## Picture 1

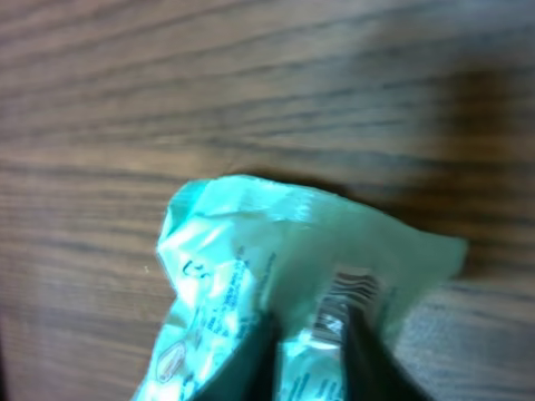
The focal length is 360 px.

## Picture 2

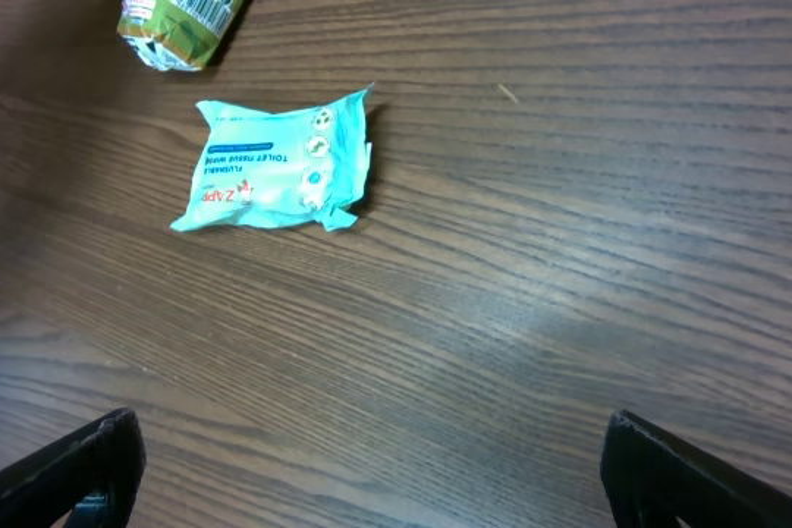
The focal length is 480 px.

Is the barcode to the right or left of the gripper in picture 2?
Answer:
Left
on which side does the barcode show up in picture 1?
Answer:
Right
